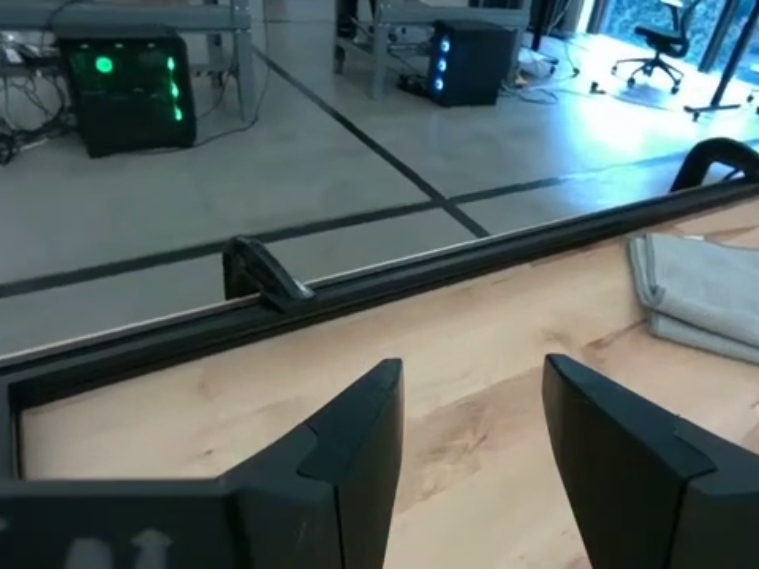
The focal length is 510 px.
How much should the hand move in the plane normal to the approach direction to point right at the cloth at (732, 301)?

227 mm to the right and 87 mm down

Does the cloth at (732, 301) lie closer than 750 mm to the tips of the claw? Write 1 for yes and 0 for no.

1

